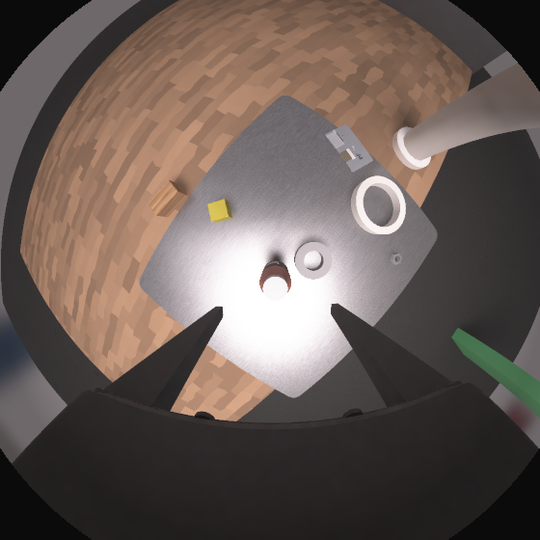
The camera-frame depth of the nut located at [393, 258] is 31.8 centimetres.
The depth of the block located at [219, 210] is 29.6 centimetres.
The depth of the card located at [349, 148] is 29.5 centimetres.
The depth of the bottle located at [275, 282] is 24.0 centimetres.
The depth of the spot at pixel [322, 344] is 36.1 centimetres.
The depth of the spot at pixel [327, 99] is 28.0 centimetres.
